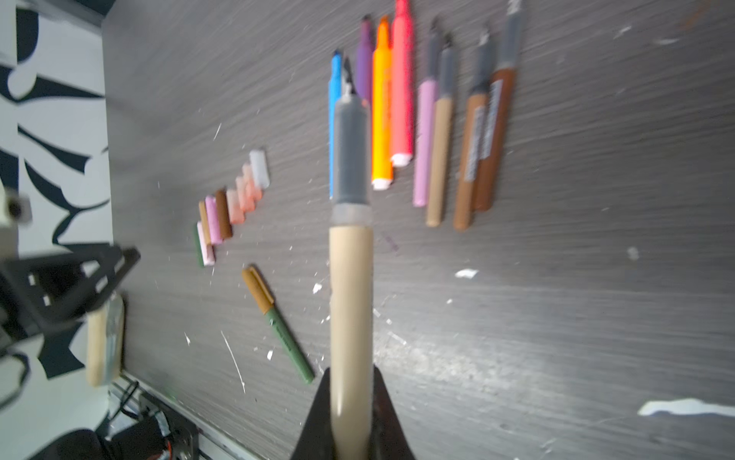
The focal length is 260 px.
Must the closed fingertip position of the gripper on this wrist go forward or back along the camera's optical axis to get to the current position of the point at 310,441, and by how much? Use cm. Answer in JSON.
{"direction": "back", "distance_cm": 3.6}

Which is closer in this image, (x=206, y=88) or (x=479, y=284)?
(x=479, y=284)

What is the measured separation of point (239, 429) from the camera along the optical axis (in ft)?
1.063

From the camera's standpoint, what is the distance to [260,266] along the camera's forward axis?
29.4 centimetres

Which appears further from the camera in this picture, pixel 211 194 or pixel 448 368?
pixel 211 194

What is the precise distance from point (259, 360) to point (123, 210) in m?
0.469

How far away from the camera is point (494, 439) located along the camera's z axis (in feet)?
0.553

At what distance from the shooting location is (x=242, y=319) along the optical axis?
0.316 m

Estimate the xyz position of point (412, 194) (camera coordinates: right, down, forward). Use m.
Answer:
(0.045, -0.027, 0.195)

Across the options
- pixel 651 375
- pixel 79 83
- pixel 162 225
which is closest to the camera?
pixel 651 375

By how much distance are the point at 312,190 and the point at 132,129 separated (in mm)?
479

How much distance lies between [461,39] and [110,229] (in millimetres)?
801

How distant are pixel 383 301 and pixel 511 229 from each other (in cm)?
10.5

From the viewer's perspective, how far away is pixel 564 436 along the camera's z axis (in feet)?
0.488

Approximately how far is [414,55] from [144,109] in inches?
19.91

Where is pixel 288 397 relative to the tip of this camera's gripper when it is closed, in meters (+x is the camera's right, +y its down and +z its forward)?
(-0.066, 0.114, 0.179)

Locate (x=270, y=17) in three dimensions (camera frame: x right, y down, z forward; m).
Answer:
(-0.088, -0.217, 0.278)

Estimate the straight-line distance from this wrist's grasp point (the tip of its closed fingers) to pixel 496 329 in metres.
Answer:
0.120

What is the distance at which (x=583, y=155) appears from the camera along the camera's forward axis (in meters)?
0.142

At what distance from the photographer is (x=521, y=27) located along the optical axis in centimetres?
15.6

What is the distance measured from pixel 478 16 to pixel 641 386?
220mm

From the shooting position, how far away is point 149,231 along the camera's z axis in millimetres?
461

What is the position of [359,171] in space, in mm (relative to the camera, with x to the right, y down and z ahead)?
(2, -13, 61)

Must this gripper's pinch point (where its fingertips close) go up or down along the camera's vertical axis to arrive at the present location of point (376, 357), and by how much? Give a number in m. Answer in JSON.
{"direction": "down", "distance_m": 0.048}

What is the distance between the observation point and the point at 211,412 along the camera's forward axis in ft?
1.182

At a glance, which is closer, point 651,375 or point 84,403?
point 651,375

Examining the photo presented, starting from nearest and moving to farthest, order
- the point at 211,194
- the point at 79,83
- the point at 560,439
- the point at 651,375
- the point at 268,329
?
the point at 651,375 < the point at 560,439 < the point at 268,329 < the point at 211,194 < the point at 79,83
